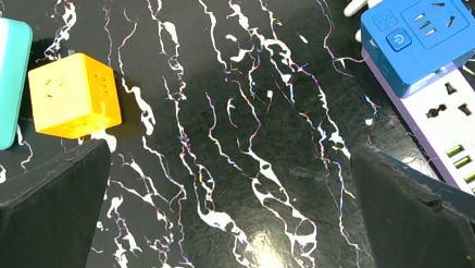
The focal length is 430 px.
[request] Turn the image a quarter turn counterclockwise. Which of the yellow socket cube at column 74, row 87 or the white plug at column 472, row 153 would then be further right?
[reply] the white plug
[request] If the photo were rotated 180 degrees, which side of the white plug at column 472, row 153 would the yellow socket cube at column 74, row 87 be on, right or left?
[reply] right
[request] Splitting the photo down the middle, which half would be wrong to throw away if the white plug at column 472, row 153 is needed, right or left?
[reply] right
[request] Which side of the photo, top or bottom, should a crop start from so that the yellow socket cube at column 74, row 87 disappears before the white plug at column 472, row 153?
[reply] top
